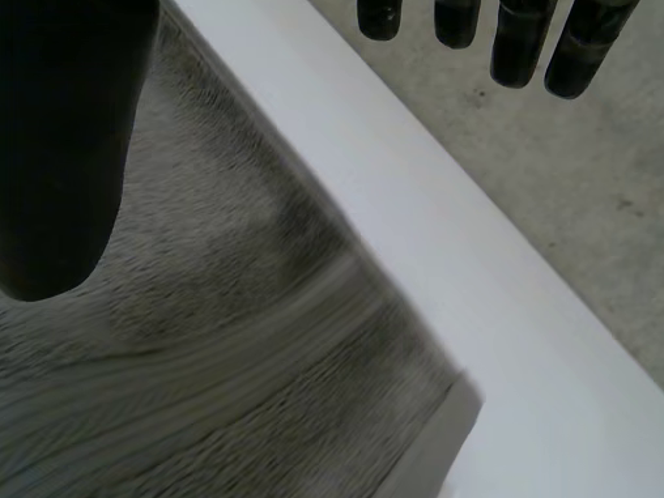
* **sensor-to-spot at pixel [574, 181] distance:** 56.2 centimetres
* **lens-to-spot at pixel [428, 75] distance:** 62.4 centimetres
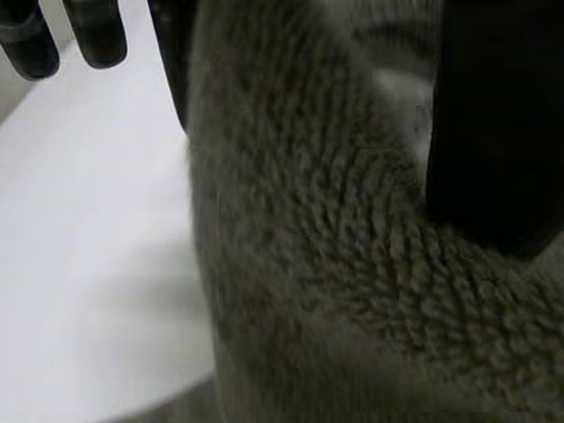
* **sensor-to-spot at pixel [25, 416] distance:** 28.2 centimetres
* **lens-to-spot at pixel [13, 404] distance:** 29.2 centimetres
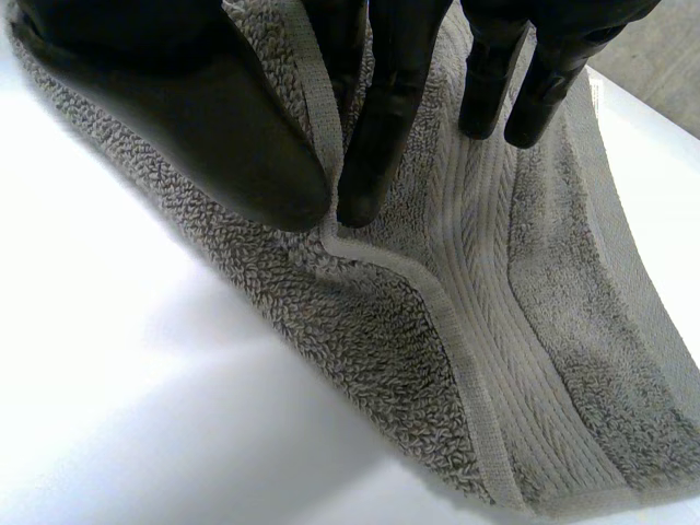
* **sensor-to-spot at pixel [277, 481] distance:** 17.7 centimetres
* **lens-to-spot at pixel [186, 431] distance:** 18.0 centimetres
